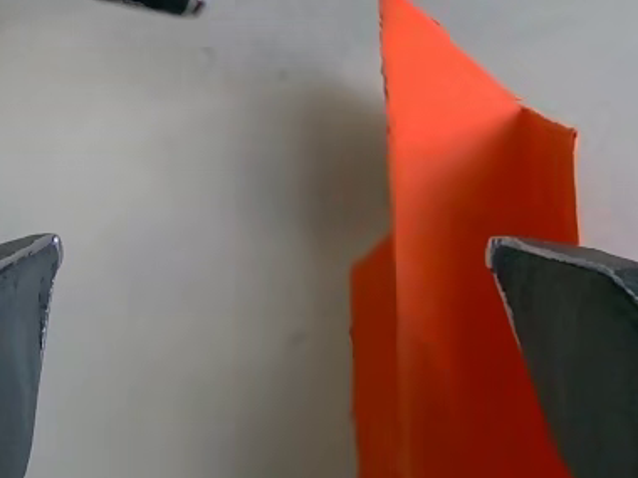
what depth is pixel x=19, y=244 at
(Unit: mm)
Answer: Close to 97 millimeters.
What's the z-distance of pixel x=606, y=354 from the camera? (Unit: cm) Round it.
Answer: Depth: 8 centimeters.
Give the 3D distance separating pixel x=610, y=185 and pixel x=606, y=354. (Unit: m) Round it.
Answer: My estimate is 0.10 meters.
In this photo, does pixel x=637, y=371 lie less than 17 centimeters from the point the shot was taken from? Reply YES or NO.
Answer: YES
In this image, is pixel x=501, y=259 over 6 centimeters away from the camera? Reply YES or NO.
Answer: YES
